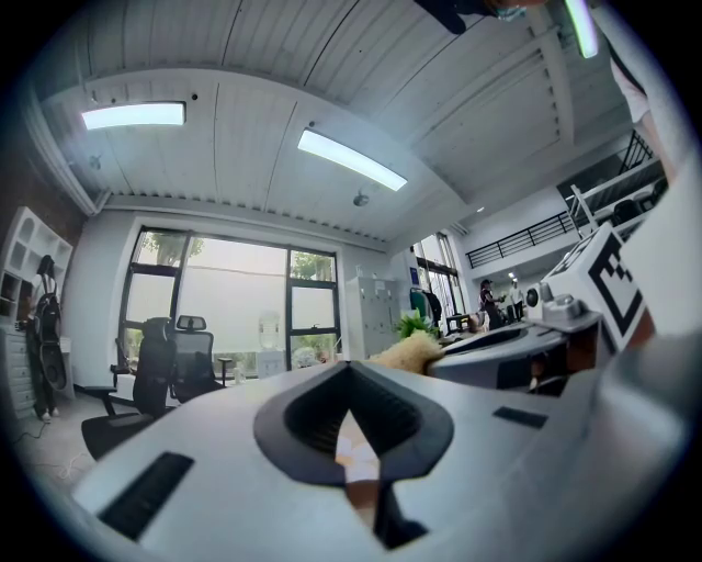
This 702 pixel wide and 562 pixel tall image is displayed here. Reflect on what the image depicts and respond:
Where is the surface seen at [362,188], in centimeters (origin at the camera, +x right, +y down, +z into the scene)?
(20.3, -130.8, 217.6)

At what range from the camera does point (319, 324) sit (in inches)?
111.92

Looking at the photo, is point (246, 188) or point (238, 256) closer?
point (246, 188)

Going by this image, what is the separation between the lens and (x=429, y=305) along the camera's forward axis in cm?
350.2

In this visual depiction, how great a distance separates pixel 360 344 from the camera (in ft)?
7.750

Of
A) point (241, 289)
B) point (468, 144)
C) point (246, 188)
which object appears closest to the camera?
point (468, 144)

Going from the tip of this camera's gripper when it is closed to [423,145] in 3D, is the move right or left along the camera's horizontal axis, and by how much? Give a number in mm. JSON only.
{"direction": "right", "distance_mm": 860}

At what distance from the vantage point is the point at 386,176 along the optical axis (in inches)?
60.84

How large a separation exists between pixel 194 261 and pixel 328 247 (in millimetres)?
2337

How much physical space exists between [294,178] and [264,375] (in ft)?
8.072

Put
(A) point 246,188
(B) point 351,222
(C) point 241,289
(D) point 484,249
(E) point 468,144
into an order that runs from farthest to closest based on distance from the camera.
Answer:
(D) point 484,249
(B) point 351,222
(C) point 241,289
(A) point 246,188
(E) point 468,144

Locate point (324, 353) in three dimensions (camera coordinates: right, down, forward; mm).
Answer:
(-416, 1278, 2696)

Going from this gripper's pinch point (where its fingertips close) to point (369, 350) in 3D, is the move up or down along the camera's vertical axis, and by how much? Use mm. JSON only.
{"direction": "down", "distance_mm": 984}

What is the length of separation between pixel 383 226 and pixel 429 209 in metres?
0.939

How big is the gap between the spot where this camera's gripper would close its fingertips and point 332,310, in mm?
3000

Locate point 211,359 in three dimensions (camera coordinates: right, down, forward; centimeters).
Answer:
(-156.7, 91.2, 146.5)

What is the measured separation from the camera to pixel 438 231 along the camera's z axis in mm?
2765

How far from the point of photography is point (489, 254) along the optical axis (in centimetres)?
627.6

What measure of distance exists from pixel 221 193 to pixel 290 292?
186.7 centimetres

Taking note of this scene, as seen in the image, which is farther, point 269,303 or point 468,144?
point 269,303

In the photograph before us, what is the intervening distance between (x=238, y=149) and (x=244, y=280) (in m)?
1.835

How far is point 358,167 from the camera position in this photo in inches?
56.15

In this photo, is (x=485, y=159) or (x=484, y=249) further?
(x=484, y=249)

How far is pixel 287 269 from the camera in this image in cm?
280.0

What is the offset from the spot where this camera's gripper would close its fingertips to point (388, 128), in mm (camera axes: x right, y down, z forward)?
(411, -1614, 1222)

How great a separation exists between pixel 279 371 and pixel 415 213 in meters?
3.276

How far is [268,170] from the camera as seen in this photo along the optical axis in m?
1.701
